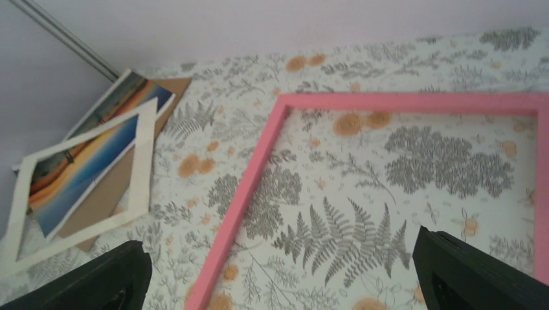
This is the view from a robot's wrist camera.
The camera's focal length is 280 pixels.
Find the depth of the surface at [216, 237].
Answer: 0.364 meters
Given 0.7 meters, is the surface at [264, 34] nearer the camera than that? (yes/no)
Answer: yes
